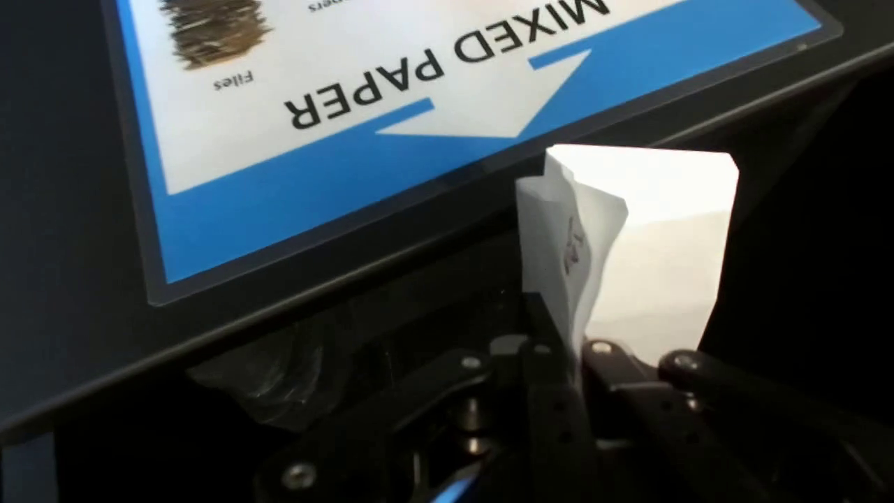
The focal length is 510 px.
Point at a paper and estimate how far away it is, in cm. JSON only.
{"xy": [622, 271], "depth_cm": 12.9}
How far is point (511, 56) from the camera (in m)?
0.21
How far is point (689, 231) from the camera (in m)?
0.13
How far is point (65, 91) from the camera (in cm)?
22.6
